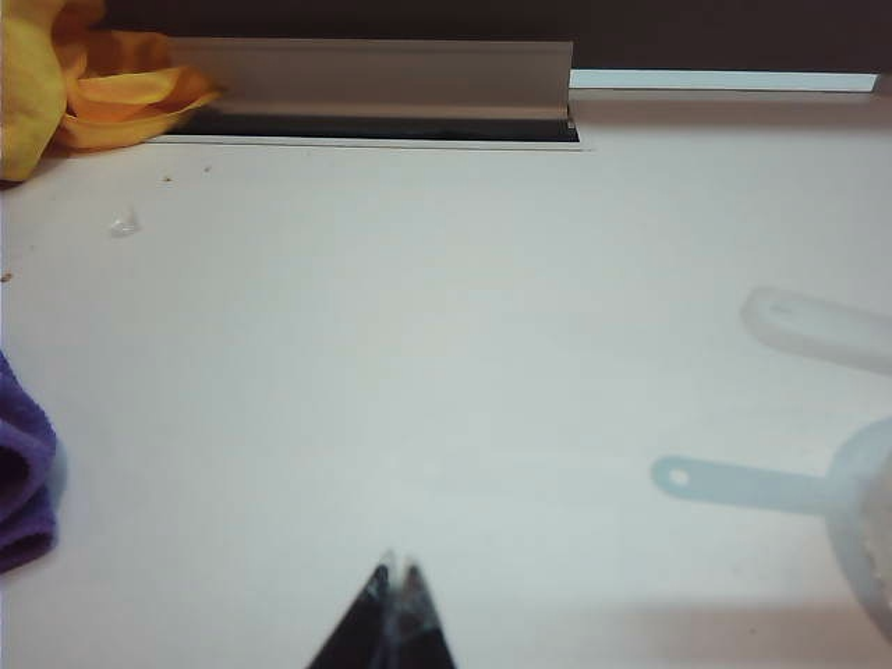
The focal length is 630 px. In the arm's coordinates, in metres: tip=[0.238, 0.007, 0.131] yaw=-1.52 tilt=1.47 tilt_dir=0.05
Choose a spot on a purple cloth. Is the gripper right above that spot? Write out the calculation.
Purple cloth: at (25, 432)
Where the gripper would land: below the picture
Gap right in the picture ≈ -0.165 m
Gap up in the picture ≈ 0.127 m
Picture right, in the arm's axes = (cos(yaw), sin(yaw)) = (cos(-1.52), sin(-1.52)) = (0.051, -0.999)
Picture up, in the arm's axes = (-sin(yaw), cos(yaw)) = (0.999, 0.051)
Move = gap right · picture right + gap up · picture up = -0.165 · (0.051, -0.999) + 0.127 · (0.999, 0.051) = (0.118, 0.171) m
Target = tip + move = (0.238, 0.007) + (0.118, 0.171) = (0.356, 0.178) m
Length of the move = √(0.118² + 0.171²) = 0.208 m
Lined up (within 0.02 m)? 0.208 ≥ 0.02, so no
